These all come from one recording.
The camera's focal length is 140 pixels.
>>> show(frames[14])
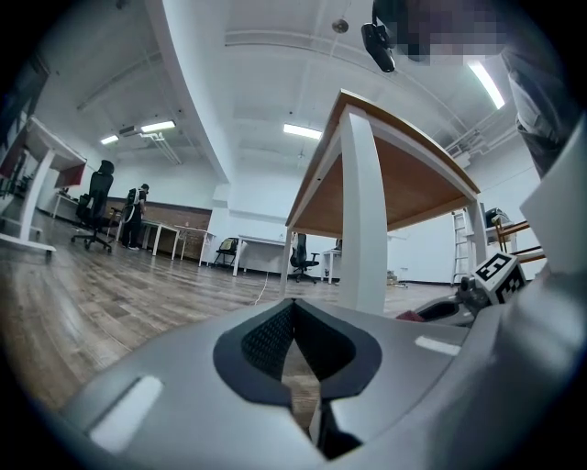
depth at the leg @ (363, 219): 0.17 m
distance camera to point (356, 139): 0.20 m
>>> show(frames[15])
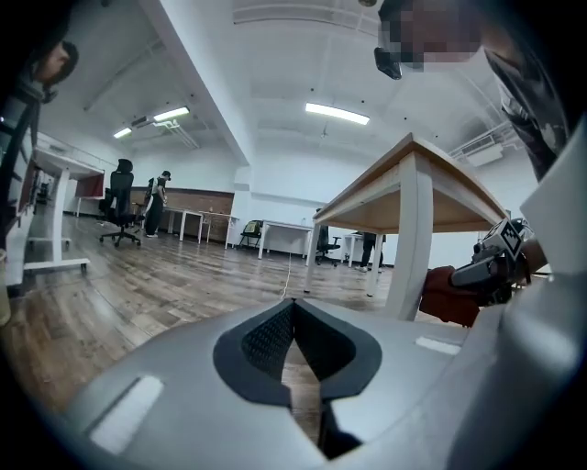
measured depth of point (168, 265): 1.12 m
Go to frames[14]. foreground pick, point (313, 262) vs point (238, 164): point (313, 262)
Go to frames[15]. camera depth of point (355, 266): 3.00 m
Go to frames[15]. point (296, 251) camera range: 3.36 m
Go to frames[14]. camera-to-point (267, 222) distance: 3.37 m
